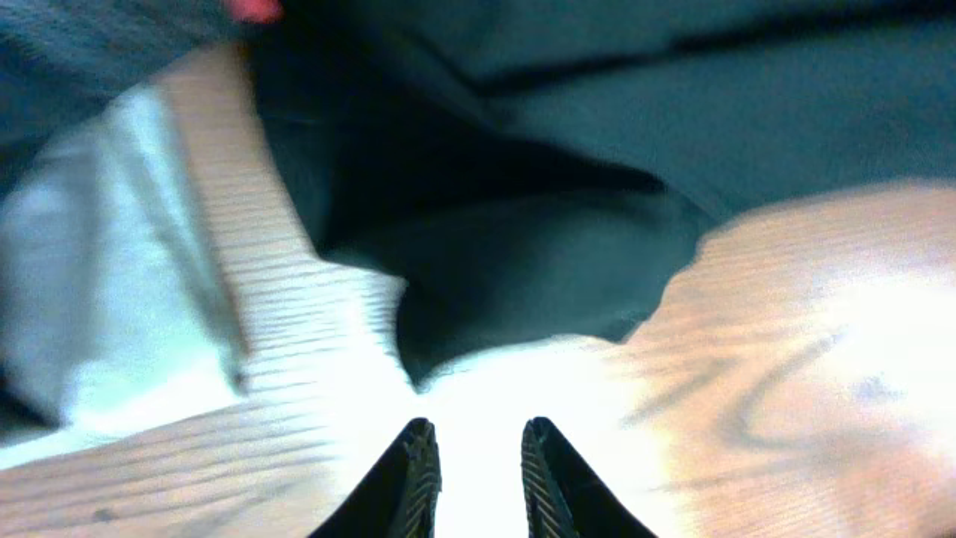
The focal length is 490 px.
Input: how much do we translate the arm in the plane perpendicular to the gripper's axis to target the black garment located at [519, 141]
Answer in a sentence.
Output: Move 1.6 cm right and 3.2 cm up to align with the black garment located at [519, 141].
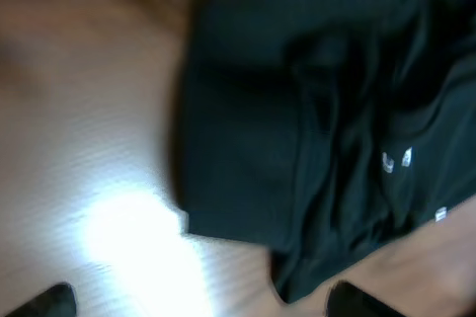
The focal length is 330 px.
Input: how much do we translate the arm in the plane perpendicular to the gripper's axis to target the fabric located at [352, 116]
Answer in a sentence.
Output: Move 7.7 cm right and 2.9 cm up to align with the fabric located at [352, 116].
